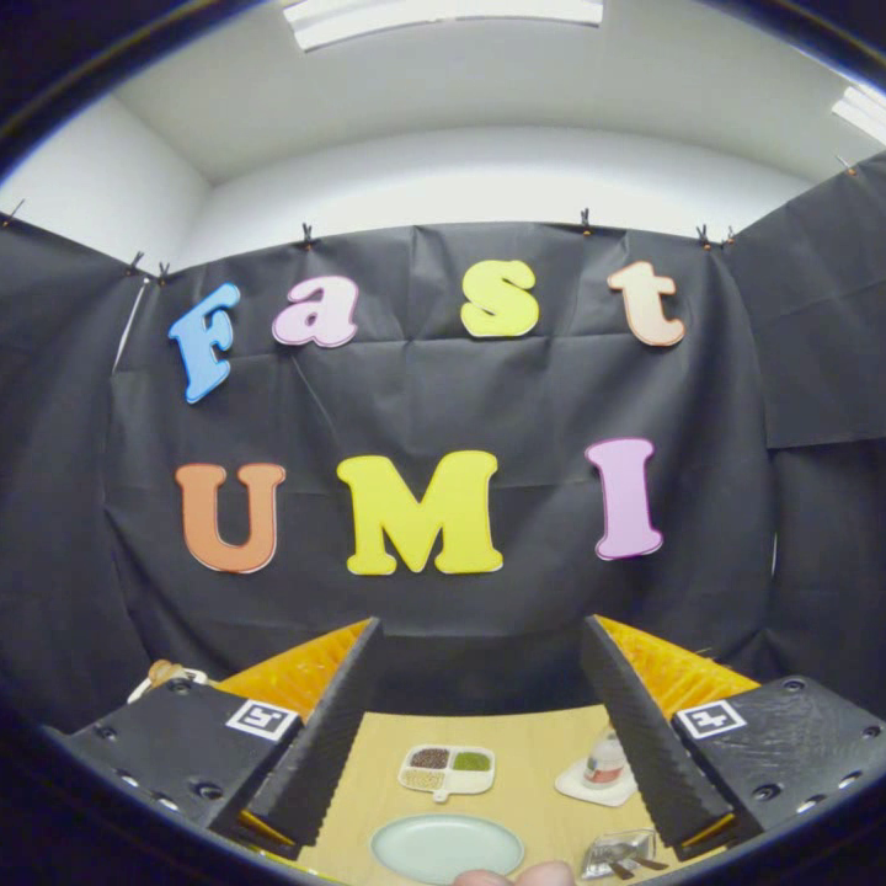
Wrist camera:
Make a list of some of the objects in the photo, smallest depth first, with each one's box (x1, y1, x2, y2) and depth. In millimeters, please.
- orange letter: [175, 464, 285, 573], 742 mm
- blue letter: [169, 283, 240, 404], 795 mm
- yellow letter: [337, 450, 503, 575], 819 mm
- pink letter: [273, 276, 358, 348], 831 mm
- pink letter: [586, 438, 663, 560], 841 mm
- yellow letter: [461, 261, 539, 337], 892 mm
- orange letter: [608, 262, 685, 347], 940 mm

